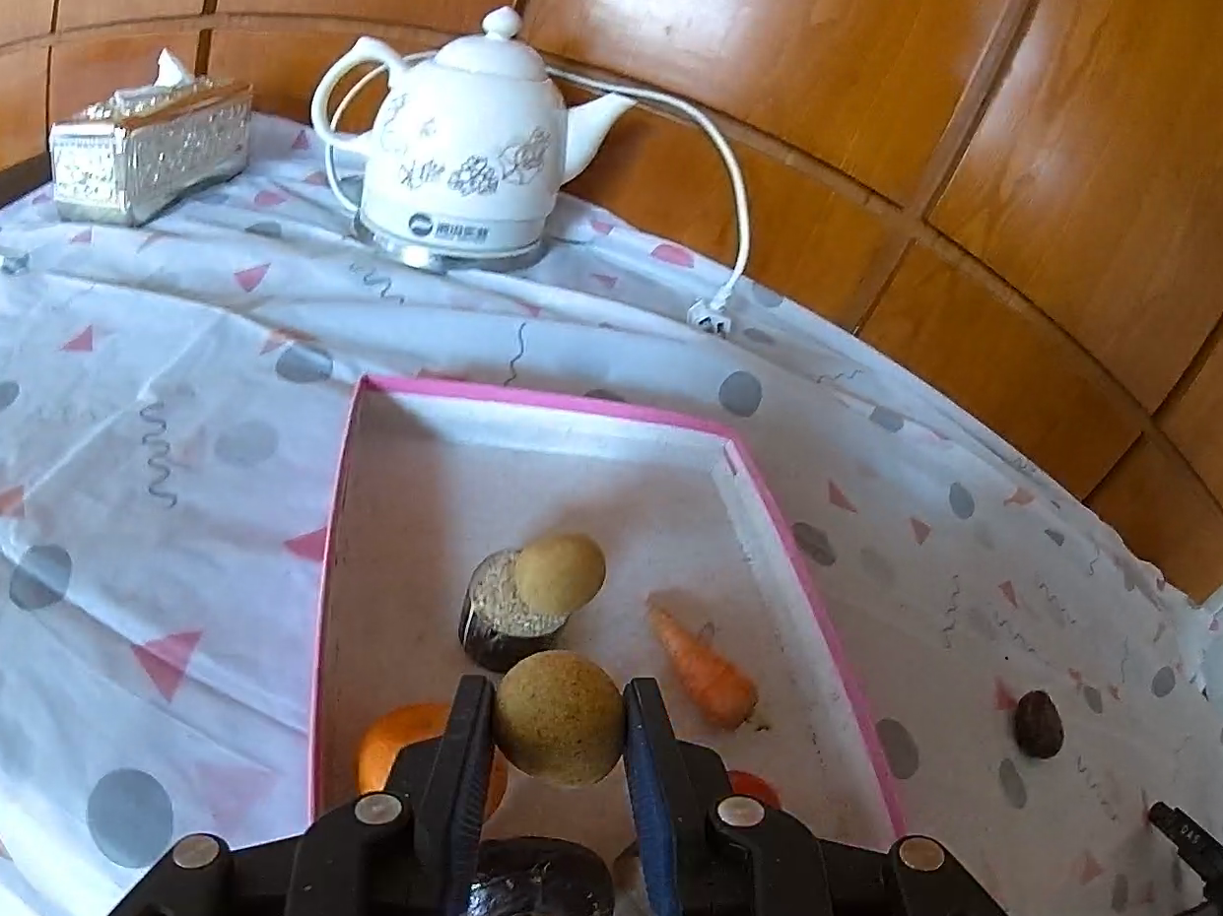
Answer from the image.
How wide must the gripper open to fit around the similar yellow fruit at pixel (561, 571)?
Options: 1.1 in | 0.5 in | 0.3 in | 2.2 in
1.1 in
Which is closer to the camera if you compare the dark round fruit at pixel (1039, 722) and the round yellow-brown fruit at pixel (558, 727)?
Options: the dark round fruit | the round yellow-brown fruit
the round yellow-brown fruit
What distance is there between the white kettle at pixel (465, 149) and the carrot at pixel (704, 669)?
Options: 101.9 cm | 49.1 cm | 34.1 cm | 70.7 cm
34.1 cm
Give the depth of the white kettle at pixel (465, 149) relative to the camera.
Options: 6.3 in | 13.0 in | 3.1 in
13.0 in
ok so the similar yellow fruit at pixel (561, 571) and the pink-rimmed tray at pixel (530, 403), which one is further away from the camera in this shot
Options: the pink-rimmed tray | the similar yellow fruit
the pink-rimmed tray
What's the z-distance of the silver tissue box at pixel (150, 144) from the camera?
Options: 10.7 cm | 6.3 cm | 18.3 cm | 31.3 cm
31.3 cm
